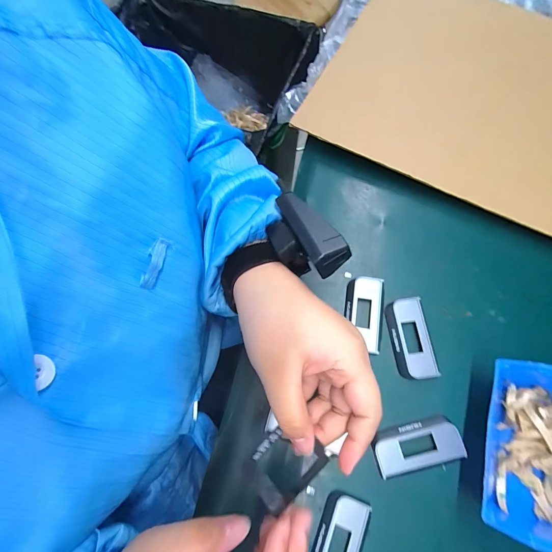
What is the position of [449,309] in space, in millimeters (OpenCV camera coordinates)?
(173, 33, 322)

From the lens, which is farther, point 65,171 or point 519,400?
point 519,400

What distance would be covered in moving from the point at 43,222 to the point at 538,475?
40.9 centimetres

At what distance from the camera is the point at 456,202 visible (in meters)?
0.34

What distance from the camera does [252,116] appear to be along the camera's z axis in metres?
0.74

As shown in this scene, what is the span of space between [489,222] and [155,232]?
32.4cm

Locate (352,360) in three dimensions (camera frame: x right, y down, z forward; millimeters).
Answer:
(48, 53, 202)

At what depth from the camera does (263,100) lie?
0.86m

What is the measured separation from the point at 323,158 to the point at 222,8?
0.56 metres

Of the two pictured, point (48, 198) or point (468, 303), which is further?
point (468, 303)

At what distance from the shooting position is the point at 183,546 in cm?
18.5

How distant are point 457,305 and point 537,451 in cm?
13.3

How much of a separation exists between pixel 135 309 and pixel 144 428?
0.09 meters

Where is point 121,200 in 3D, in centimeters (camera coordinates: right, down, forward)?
(-9.2, -4.5, 19.2)

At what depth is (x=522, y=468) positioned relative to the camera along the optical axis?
0.27 metres

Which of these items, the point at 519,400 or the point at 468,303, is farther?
the point at 468,303

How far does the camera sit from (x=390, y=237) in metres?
0.35

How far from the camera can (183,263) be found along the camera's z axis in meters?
0.22

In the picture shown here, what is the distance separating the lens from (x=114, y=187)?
0.19m

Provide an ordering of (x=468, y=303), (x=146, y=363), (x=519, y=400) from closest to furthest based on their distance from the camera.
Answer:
(x=146, y=363) → (x=519, y=400) → (x=468, y=303)

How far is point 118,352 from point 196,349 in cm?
6.4

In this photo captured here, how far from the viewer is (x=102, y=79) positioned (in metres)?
0.17

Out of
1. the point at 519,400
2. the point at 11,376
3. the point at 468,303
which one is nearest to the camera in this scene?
the point at 11,376
